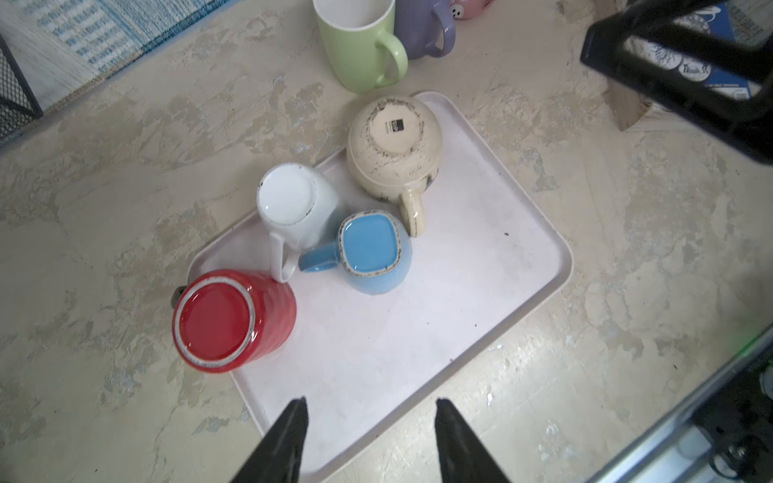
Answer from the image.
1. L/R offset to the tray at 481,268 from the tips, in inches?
4.8 in to the right
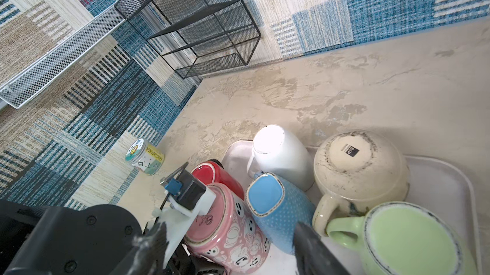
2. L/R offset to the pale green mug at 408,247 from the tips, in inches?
5.4 in to the right
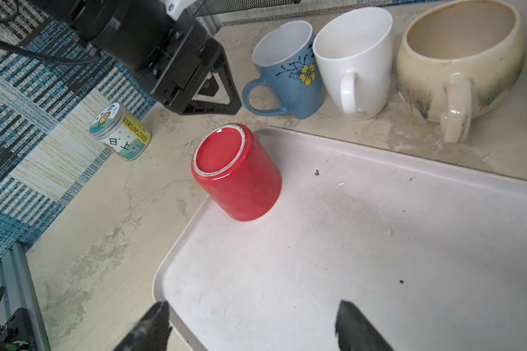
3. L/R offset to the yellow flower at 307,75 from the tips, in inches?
2.6 in to the right
